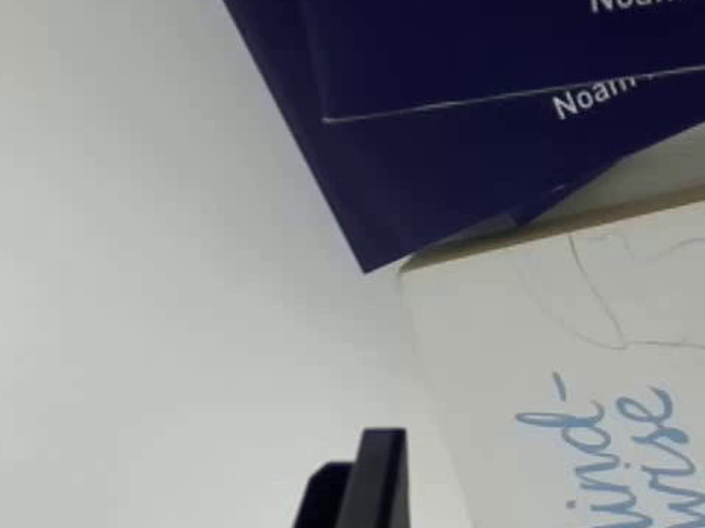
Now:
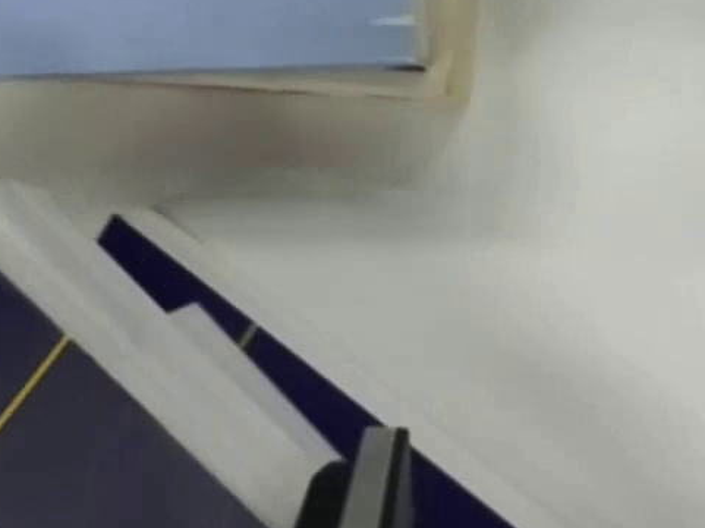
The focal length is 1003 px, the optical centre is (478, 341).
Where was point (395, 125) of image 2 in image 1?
out of view
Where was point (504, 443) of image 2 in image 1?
out of view
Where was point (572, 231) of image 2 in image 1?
out of view
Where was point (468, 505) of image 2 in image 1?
out of view
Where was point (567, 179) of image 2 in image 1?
out of view
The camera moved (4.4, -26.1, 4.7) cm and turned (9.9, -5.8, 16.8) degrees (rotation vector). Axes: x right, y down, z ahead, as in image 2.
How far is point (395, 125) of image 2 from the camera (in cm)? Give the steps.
Match in image 1: out of view, so can't triangulate
Depth by eye ≈ 19.7 cm
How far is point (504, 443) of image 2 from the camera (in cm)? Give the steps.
Match in image 1: out of view, so can't triangulate
Depth by eye ≈ 20.3 cm
